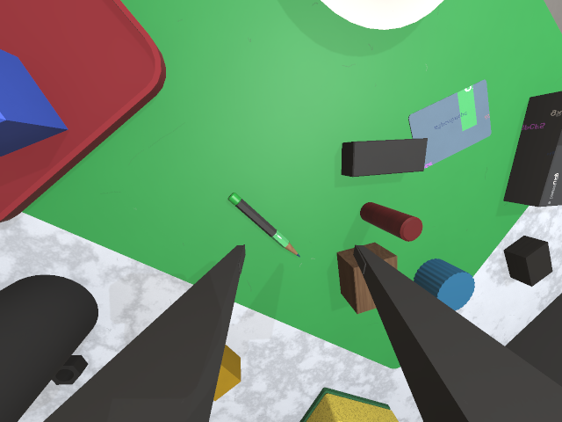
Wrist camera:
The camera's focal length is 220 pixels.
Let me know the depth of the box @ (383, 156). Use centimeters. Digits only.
17.6
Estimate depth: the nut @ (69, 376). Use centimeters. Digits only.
18.2
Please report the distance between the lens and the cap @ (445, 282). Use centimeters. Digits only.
21.4
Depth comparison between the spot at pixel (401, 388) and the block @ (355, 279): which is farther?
spot at pixel (401, 388)
